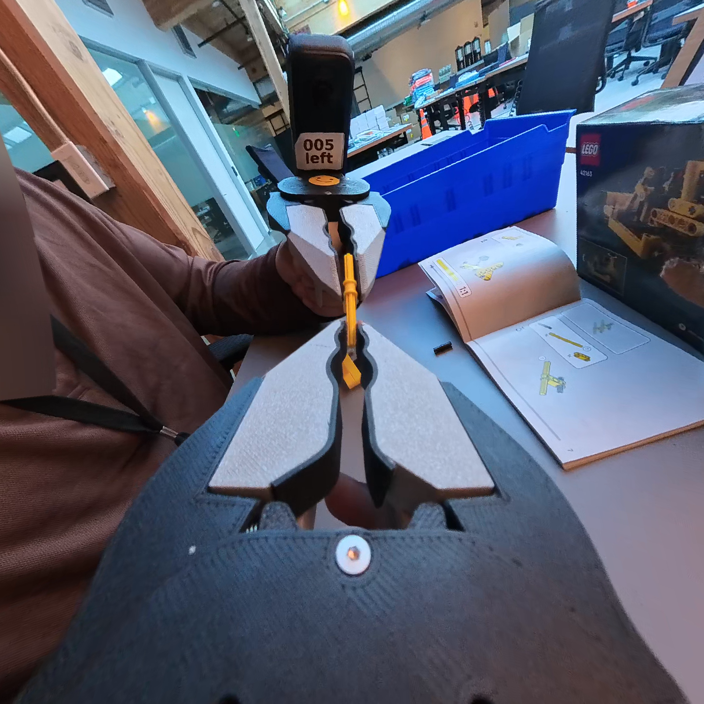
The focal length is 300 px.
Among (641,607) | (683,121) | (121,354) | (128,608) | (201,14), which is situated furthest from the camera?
(201,14)

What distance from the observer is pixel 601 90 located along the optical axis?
11.387ft

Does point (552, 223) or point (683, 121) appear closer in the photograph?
point (683, 121)

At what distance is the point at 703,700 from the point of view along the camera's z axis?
0.311 feet

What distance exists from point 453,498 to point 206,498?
5.2cm

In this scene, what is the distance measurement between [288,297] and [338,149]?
0.540 feet

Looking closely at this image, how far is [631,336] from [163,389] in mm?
414

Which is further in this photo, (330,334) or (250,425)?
(330,334)

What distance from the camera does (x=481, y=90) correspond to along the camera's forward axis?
137.67 inches

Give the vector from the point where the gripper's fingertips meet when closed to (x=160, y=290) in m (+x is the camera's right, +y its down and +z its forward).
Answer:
(-0.238, -0.063, 0.215)

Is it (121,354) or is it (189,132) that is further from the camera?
(189,132)

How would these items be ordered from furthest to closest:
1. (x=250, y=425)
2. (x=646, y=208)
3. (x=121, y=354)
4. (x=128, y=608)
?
1. (x=121, y=354)
2. (x=646, y=208)
3. (x=250, y=425)
4. (x=128, y=608)

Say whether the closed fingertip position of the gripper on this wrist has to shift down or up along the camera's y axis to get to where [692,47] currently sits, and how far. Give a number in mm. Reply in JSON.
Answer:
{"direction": "up", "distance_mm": 208}

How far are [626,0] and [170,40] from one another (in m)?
5.437

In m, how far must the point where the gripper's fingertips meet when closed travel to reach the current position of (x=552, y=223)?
0.353

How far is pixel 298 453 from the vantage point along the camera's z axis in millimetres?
72

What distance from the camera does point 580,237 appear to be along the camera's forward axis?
25.1 cm

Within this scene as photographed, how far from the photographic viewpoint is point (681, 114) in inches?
5.77

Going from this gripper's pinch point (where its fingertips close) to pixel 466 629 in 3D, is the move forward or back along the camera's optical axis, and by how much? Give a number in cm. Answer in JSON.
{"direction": "back", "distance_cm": 11.1}

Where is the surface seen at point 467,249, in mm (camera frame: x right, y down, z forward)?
(118, -105, 301)

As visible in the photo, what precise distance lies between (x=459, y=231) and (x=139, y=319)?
40.4cm

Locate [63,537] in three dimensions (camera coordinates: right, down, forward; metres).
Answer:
(-0.203, 0.130, 0.207)

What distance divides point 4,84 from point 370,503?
121.1 centimetres

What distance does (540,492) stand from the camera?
6.4cm

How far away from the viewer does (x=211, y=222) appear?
174.07 inches

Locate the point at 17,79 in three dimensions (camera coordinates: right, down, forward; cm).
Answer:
(-76.7, -62.6, 67.8)

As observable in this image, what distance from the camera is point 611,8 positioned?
91.1 cm
